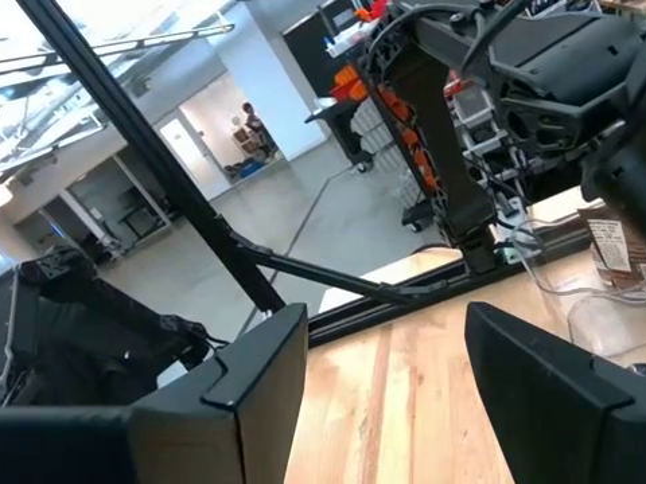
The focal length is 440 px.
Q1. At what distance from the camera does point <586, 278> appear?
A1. 0.55m.

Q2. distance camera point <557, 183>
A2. 2.09m.

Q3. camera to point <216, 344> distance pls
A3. 0.95m.

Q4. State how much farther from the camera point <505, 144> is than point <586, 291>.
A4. 1.58m.

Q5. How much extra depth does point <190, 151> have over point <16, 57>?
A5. 1.93m.

